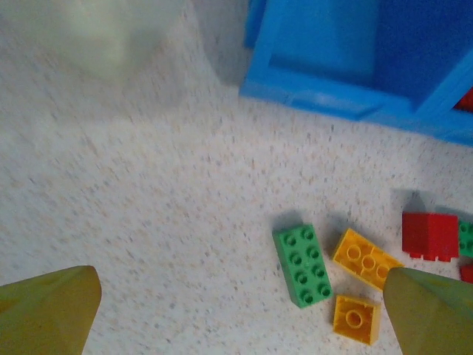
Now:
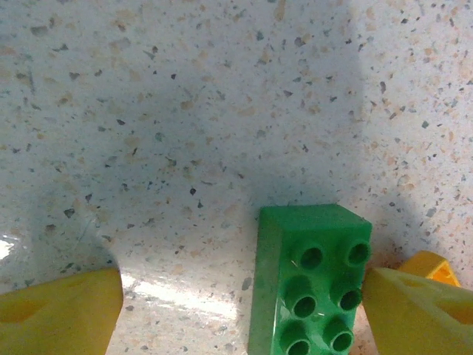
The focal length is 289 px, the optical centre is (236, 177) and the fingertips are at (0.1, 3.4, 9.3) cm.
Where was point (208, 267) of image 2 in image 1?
[260, 263]
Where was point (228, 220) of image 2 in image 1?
[261, 241]
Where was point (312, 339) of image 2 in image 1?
[308, 275]
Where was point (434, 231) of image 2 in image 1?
[356, 221]
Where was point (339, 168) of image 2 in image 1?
[297, 208]
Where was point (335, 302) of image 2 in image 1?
[309, 256]
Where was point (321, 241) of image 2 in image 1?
[294, 235]
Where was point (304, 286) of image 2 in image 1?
[295, 254]
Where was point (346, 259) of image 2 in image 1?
[306, 238]
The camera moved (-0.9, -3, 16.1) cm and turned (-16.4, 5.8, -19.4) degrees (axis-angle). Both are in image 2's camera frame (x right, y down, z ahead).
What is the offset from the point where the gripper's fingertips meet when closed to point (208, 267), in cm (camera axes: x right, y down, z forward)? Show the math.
Same point in image 1: (260, 263)
Lens distortion: small
Corrected for the turn = (260, 263) rotated by (16.4, -5.8, 19.4) degrees = (216, 177)
Parallax in y = 177 - 267 = -90 px
Pixels from centre = 177 - 177 = 0 px
Depth = (focal length * move down - pixels from centre * move ahead) / parallax = (289 * (-3) - 0 * 16.1) / (-90) = (-867 - 0) / (-90) = -867 / (-90) = 9.6 cm
Right of the camera = (x - centre x) * depth / focal length = (208 - 236) * 9.6 / 289 = -0.9 cm
Down from the camera = (y - centre y) * depth / focal length = (267 - 177) * 9.6 / 289 = 3.0 cm
From the fingertips = (right, down, depth) - fingertips = (-0.9, 3.0, 9.6) - (0.1, 3.4, 9.3) = (-1.0, -0.4, 0.3) cm
Between the fingers? yes
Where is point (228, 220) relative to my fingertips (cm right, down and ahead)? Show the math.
Same point in image 1: (261, 241)
Lens distortion: small
Corrected for the turn = (261, 241) rotated by (16.4, -5.8, 19.4) degrees = (223, 158)
Parallax in y = 158 - 220 = -62 px
Pixels from centre = 158 - 177 = -19 px
Depth = (focal length * move down - pixels from centre * move ahead) / parallax = (289 * (-3) - (-19) * 16.1) / (-62) = (-867 - (-305.9)) / (-62) = -561.1 / (-62) = 9.1 cm
Right of the camera = (x - centre x) * depth / focal length = (228 - 236) * 9.1 / 289 = -0.3 cm
Down from the camera = (y - centre y) * depth / focal length = (220 - 177) * 9.1 / 289 = 1.4 cm
From the fingertips = (right, down, depth) - fingertips = (-0.3, 1.4, 9.1) - (0.1, 3.4, 9.3) = (-0.4, -2.0, -0.2) cm
Between the fingers? no
